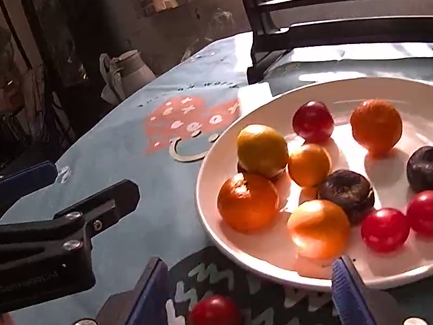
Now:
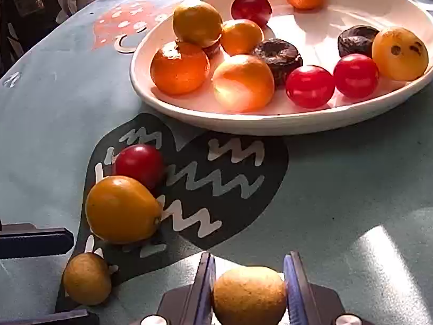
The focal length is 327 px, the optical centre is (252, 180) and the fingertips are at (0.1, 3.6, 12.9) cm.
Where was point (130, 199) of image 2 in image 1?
out of view
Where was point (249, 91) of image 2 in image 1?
[326, 242]
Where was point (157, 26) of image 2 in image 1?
[215, 138]
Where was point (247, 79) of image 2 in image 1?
[324, 230]
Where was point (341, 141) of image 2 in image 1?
[416, 285]
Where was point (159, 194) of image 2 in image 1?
out of view
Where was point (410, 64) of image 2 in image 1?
out of view
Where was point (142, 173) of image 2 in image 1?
out of view
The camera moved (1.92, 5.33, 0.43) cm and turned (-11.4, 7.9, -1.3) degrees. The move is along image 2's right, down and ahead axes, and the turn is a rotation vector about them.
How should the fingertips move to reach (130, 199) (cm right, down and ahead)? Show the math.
Same point in image 1: out of view, so can't triangulate
Estimated depth ≈ 15.9 cm
Right of the camera ≈ -6.2 cm
Down from the camera ≈ 1.0 cm
Offset = (right, down, depth) − fingertips = (-6.2, 1.0, 15.9) − (0.1, 3.6, 12.9) = (-6.3, -2.6, 3.0) cm
Is that point where the fingertips would close? no
